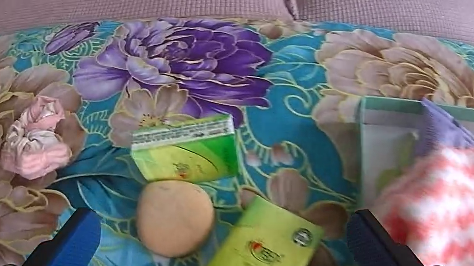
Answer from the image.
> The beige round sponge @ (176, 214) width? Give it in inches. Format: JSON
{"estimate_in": 1.9}
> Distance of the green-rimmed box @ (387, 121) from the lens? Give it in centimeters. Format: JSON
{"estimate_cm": 20.4}
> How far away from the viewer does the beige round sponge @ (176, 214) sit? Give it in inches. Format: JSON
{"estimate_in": 6.6}
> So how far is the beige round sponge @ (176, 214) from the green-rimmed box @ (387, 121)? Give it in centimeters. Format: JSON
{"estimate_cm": 17.0}
